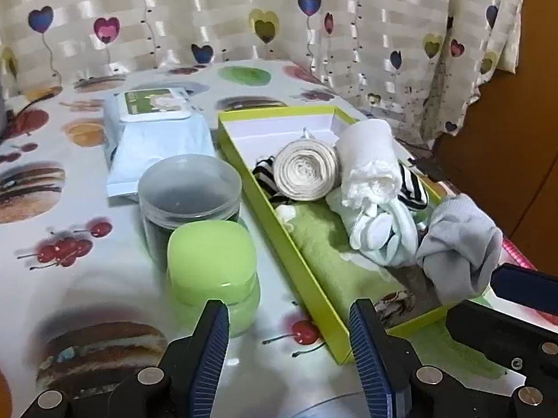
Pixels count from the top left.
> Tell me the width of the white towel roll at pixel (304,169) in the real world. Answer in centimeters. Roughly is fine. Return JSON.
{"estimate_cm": 5}
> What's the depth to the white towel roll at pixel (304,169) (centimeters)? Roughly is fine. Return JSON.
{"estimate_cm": 24}
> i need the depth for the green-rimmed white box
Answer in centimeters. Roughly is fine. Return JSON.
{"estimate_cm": 39}
